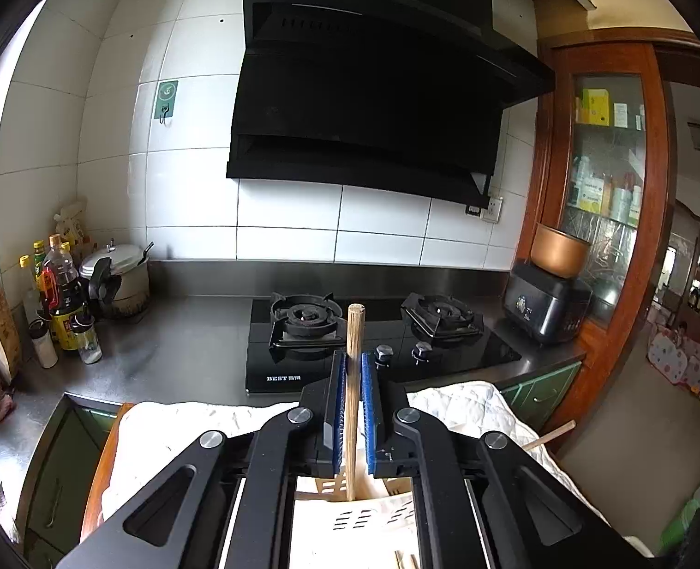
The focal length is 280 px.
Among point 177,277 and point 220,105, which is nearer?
point 220,105

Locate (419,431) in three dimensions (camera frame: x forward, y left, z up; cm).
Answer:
(6.7, -1.8, -3.9)

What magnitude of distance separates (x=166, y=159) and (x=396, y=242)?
0.828 meters

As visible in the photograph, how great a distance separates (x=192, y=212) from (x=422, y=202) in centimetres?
77.4

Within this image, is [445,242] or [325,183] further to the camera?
[445,242]

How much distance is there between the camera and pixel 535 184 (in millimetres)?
1007

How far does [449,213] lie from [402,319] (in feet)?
1.459

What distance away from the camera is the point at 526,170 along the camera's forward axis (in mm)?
1011

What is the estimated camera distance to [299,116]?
0.668 m

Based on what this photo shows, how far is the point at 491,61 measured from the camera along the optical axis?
0.534 meters

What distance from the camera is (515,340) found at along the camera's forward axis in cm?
80.8

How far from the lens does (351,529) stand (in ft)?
0.745

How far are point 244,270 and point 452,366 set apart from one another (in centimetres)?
67.8

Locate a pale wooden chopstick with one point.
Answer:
(352, 381)

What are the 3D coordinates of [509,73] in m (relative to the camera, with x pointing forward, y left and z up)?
(0.563, -0.465, 0.623)

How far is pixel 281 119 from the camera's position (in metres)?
0.661

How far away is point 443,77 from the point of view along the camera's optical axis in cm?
68.6

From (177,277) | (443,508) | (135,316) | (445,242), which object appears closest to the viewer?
(443,508)

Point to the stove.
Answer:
[379, 344]
